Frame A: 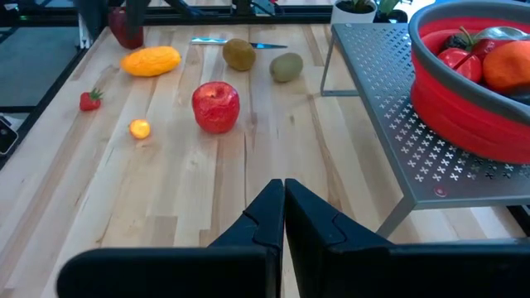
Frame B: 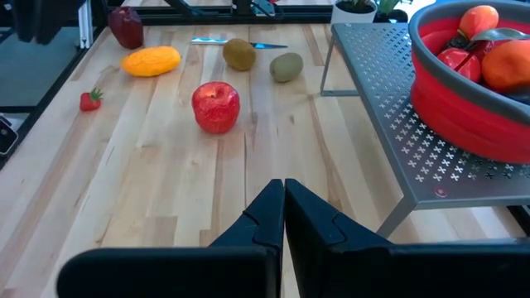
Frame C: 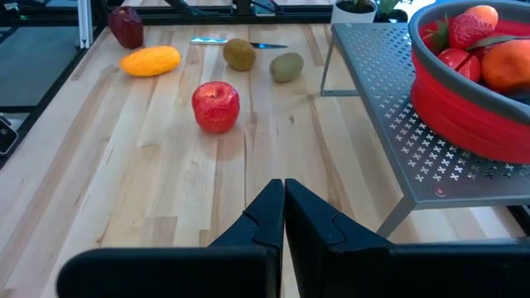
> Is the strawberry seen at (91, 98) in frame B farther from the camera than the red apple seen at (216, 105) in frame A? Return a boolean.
True
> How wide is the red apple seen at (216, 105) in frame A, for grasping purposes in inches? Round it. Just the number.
3
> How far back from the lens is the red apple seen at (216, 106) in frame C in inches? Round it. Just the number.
16
